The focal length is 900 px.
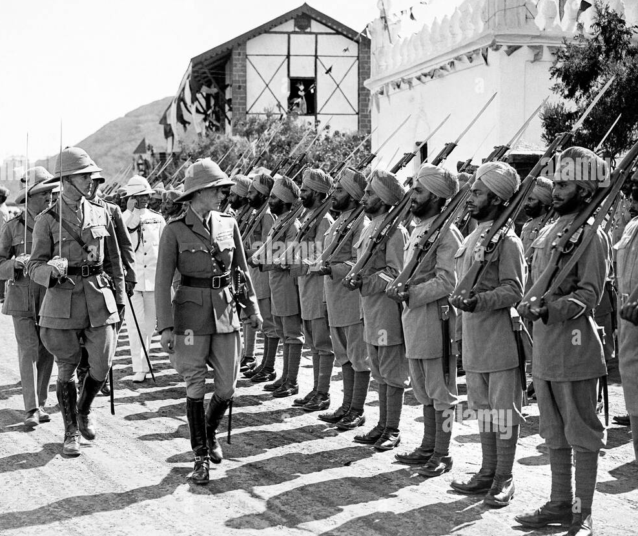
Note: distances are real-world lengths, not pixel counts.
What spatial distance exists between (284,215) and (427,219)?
3.15 m

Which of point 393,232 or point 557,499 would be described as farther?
point 393,232

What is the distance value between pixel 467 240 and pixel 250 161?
36.9 feet

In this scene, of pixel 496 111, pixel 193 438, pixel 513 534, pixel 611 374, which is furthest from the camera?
pixel 496 111

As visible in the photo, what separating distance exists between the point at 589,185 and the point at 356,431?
127 inches

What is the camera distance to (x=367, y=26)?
74.4 ft

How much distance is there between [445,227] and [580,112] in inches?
283

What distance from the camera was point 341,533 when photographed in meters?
5.15

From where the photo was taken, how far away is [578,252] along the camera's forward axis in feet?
16.7

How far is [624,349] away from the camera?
4.77 meters

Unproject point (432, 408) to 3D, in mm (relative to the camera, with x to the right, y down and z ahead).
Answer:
(829, 1029, 6583)

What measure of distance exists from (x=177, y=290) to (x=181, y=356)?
0.48 meters

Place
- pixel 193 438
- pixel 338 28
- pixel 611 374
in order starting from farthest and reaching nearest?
pixel 338 28 > pixel 611 374 > pixel 193 438

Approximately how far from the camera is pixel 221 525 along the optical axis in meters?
5.26

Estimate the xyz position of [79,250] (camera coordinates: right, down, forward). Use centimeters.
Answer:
(-191, -14, 710)

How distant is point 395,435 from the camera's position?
7.09m

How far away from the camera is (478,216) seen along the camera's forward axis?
594 cm

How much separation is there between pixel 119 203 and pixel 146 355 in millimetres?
4962

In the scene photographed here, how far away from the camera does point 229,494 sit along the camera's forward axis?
589 centimetres

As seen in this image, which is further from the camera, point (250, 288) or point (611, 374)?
point (611, 374)

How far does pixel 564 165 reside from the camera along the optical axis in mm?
5222

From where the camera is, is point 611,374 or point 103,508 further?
point 611,374

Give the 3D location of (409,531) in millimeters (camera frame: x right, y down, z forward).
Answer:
(527, 1528, 5203)
